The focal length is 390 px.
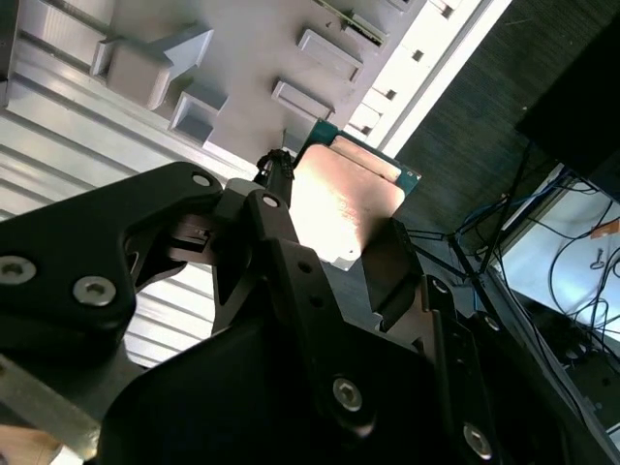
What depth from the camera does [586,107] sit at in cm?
100.6

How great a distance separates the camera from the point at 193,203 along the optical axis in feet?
0.32

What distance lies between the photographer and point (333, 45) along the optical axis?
1.034 feet

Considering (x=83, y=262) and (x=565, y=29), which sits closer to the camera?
(x=83, y=262)

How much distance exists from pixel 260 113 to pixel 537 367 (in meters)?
0.31

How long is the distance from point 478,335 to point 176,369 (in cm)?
8.6

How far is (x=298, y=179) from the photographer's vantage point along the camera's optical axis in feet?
0.47

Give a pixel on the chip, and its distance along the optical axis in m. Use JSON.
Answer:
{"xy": [344, 207], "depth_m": 0.151}

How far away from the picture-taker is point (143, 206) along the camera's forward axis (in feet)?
0.29

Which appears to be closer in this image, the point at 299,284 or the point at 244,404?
the point at 244,404

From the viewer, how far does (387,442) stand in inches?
2.63

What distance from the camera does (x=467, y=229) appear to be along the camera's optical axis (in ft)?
4.24

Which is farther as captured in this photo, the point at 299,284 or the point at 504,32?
the point at 504,32

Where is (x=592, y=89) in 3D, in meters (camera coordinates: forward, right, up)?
(1.012, 0.757, 0.373)

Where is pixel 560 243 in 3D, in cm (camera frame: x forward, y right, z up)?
(130.4, 86.3, -4.9)

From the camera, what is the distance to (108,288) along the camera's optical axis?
6.7 centimetres

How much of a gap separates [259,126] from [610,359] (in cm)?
195.7
